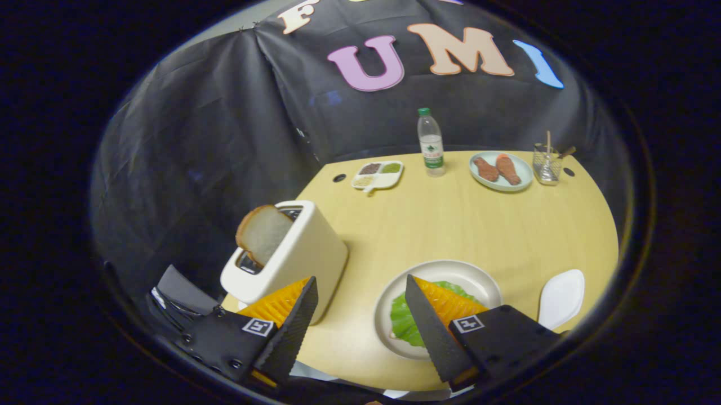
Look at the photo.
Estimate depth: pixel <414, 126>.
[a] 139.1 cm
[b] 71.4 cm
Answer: [b]
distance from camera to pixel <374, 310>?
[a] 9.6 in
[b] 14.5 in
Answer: [a]
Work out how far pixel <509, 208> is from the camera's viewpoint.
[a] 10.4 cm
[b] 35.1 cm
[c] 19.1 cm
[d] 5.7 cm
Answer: [b]
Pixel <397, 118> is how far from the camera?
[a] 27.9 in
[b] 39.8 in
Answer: [a]
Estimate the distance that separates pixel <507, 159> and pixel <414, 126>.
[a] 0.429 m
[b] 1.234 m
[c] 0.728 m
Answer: [a]
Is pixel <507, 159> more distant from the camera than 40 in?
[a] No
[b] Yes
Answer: [a]
